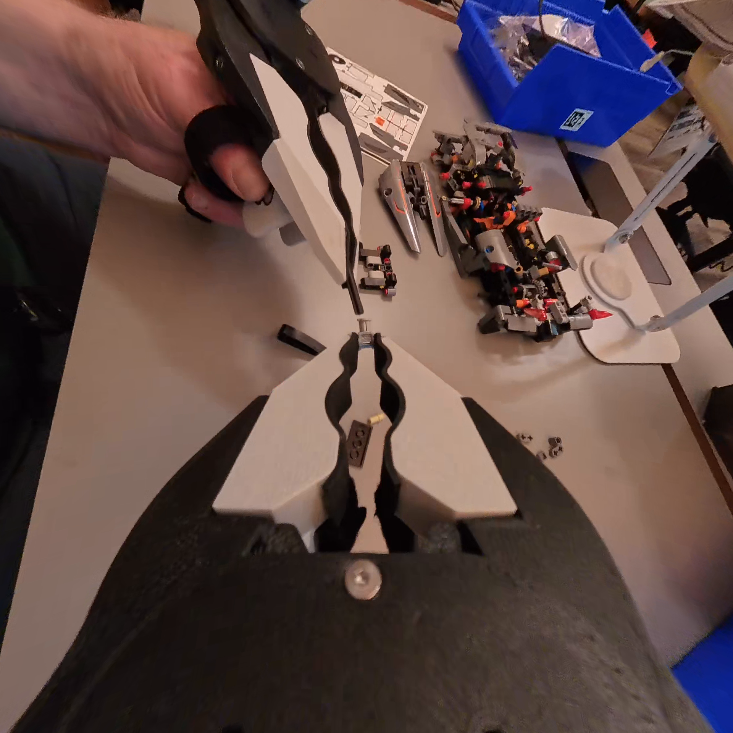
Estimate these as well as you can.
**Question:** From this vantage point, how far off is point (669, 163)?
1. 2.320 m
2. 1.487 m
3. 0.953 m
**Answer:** 1

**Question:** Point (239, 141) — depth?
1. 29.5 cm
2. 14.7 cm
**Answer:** 2

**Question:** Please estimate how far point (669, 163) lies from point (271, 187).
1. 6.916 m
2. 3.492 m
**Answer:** 2

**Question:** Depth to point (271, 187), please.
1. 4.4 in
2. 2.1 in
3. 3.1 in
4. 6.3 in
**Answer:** 4

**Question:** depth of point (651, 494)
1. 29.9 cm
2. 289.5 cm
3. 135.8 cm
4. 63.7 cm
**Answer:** 1

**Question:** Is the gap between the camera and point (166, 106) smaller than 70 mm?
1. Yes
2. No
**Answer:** 2

